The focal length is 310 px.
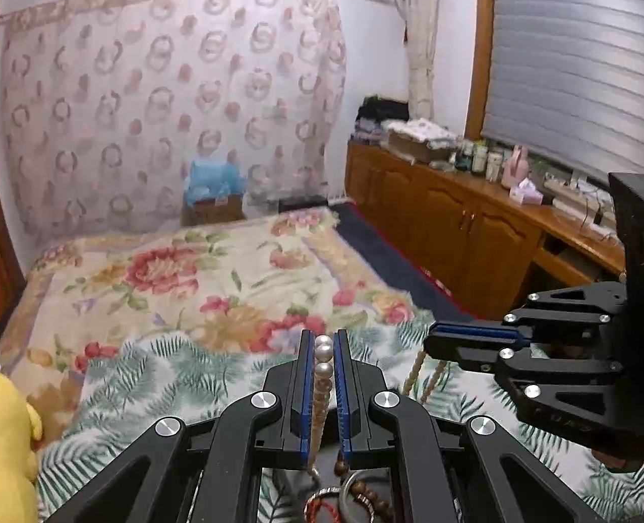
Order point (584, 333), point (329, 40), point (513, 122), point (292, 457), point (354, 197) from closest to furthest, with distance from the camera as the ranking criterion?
point (292, 457)
point (584, 333)
point (513, 122)
point (329, 40)
point (354, 197)

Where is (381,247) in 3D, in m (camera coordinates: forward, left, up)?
(1.227, -0.238, 0.057)

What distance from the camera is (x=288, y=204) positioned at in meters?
2.094

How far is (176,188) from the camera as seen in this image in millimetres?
1788

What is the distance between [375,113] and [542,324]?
210.3 centimetres

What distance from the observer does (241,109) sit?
5.721ft

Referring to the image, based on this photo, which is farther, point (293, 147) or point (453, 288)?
point (293, 147)

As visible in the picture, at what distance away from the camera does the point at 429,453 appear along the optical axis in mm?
58

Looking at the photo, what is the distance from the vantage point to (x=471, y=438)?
61 millimetres

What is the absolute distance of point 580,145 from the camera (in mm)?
1118

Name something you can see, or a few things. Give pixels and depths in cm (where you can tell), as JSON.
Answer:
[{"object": "wooden cabinet", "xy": [461, 220], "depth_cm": 143.5}, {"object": "red cord bracelet", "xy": [325, 519]}, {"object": "silver bangle", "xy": [367, 505]}, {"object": "white pearl necklace", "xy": [324, 363]}, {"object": "floral blanket", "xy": [184, 282], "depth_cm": 94.2}]

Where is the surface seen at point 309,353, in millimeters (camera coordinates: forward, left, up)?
(105, 4, -32)

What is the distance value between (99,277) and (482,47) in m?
2.322

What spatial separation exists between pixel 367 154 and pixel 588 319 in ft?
6.702

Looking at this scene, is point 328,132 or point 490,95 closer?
point 490,95

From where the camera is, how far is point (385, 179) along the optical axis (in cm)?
190.8

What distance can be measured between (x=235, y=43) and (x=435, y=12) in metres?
1.384

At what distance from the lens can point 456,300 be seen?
1.552 metres
